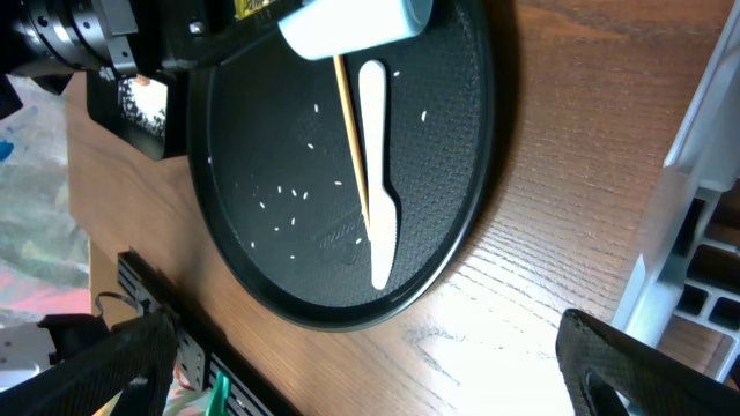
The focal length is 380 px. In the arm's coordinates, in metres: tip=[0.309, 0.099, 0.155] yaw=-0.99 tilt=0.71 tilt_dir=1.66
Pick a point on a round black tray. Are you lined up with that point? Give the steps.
Round black tray: pixel (271, 162)
Going straight down, the gripper lands at: (535, 239)
Error right in the image ≈ -0.248 m
Error up in the image ≈ 0.045 m
Image right, in the arm's axes = (cos(yaw), sin(yaw)) = (cos(-0.99), sin(-0.99)) = (0.549, -0.836)
Image up, in the arm's axes = (-sin(yaw), cos(yaw)) = (0.836, 0.549)
Move = error right × image right + error up × image up = -0.248 × (0.549, -0.836) + 0.045 × (0.836, 0.549) = (-0.099, 0.232) m
Target = tip + move = (0.309, 0.099) + (-0.099, 0.232) = (0.210, 0.331) m
Distance to move = √((-0.099)² + 0.232²) = 0.252 m
Lined up (within 0.02 m)? 0.252 ≥ 0.02, so no
